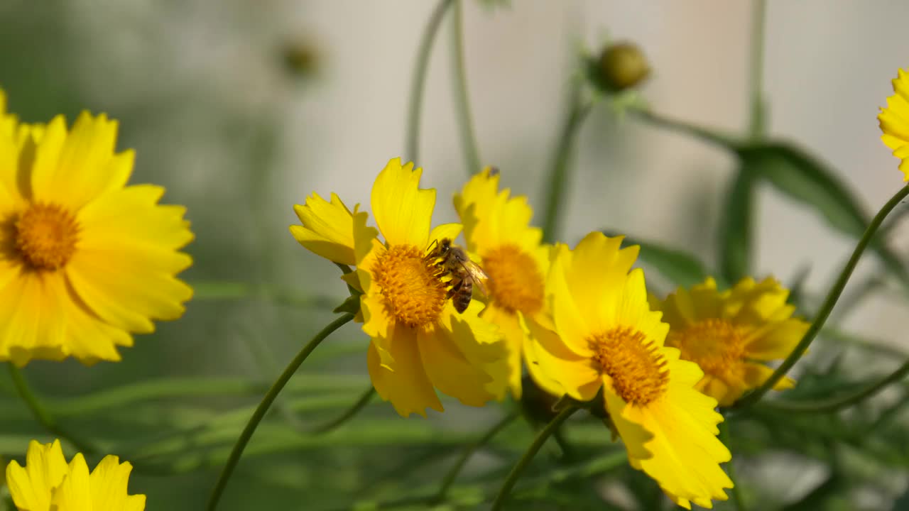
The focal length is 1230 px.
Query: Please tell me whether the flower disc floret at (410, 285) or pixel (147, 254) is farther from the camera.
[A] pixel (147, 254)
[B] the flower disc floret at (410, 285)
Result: [A]
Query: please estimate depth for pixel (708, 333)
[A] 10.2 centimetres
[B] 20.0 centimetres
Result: [B]
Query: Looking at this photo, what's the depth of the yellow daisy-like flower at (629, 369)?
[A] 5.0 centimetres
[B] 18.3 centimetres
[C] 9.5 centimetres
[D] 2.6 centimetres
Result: [B]
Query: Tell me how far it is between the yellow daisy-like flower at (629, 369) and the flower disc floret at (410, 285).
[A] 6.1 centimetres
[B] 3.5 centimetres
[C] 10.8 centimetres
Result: [B]
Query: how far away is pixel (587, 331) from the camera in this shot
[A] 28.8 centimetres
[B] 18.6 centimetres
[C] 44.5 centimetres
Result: [B]
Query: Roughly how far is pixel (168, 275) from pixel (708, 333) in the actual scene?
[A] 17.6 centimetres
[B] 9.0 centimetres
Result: [B]
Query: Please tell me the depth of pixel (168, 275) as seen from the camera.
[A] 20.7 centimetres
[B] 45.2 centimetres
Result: [A]
